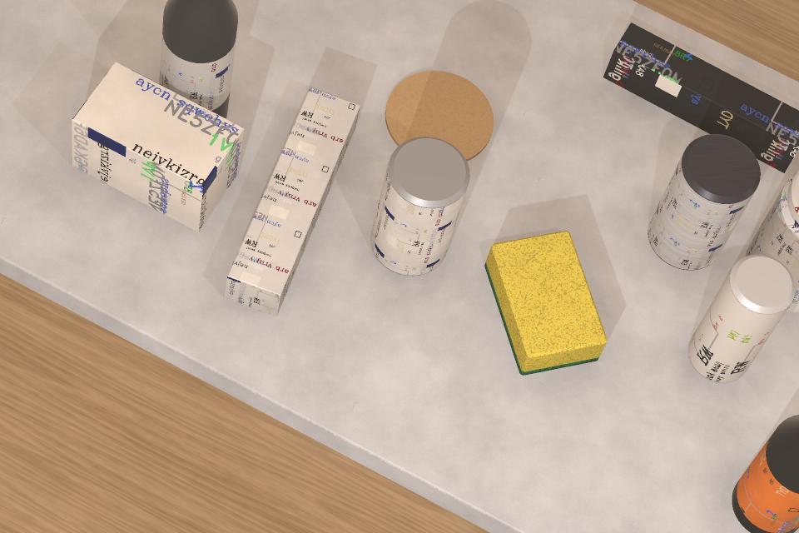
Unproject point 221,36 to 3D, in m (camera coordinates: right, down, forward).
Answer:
(-0.142, -0.183, 1.627)

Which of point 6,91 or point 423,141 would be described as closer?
point 423,141

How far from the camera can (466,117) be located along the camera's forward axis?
1790mm

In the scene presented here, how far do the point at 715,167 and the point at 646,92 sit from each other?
183mm

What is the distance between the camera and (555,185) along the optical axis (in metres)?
1.774

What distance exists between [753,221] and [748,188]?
0.448 feet

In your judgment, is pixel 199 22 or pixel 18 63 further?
pixel 18 63

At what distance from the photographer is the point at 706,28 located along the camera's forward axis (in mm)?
2898

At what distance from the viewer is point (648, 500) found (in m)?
1.643

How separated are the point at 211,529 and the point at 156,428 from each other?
5.78 inches

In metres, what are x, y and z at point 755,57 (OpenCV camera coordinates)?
(0.503, -0.296, 2.886)

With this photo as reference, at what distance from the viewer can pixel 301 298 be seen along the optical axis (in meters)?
1.688

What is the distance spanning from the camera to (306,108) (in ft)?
5.677

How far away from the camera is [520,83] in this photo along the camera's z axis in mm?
1820

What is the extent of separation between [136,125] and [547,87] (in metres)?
0.385

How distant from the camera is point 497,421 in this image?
65.29 inches
